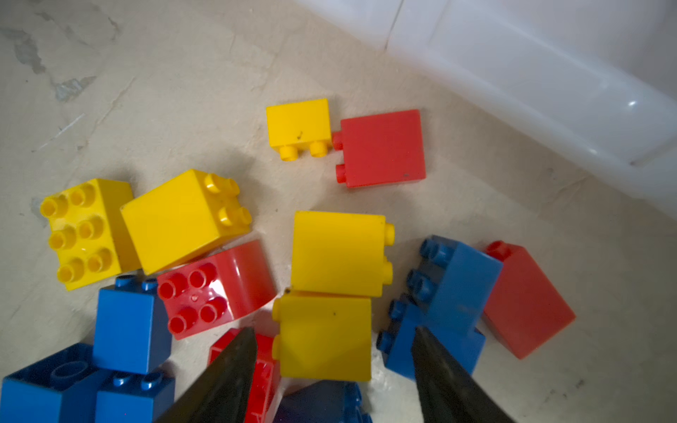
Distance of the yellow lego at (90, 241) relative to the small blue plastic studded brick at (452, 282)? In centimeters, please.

17.7 cm

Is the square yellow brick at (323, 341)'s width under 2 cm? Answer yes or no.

No

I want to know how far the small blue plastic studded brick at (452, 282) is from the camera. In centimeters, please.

9.8 cm

